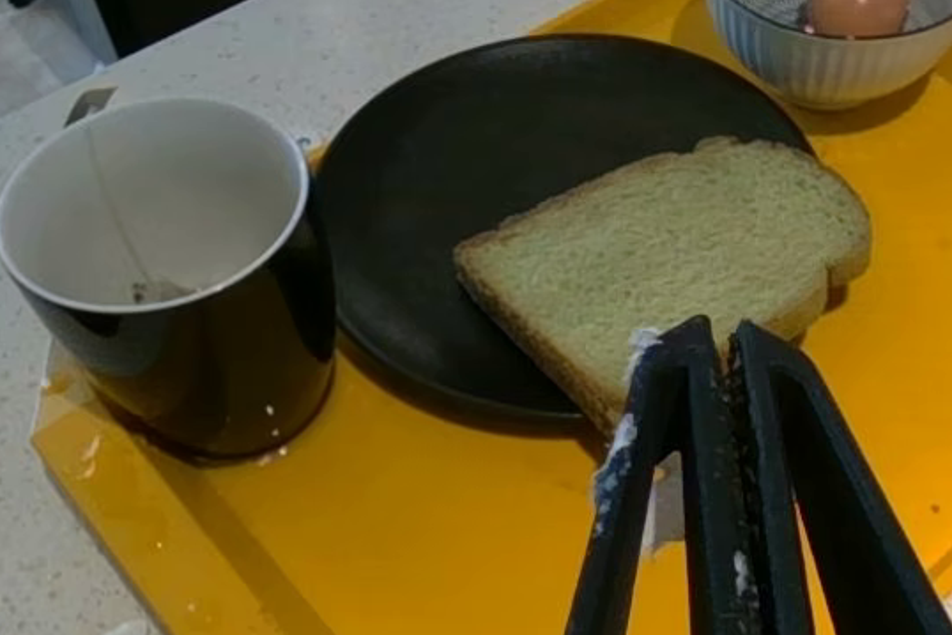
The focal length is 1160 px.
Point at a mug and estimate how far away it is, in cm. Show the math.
Position in the image: (154, 220)
Edges: (51, 138), (328, 388)
Size in the image = sqrt((328 - 51)^2 + (388 - 138)^2) = 373 px
True size: about 11.3 cm
Distance from the camera = focal length * true size / size in the image = 1160 * 11.3 / 373 = 35.1 cm
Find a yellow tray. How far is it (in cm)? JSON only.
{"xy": [351, 570], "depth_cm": 37.7}
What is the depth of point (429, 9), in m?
0.549
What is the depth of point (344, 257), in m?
0.434
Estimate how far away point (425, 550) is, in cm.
38.1
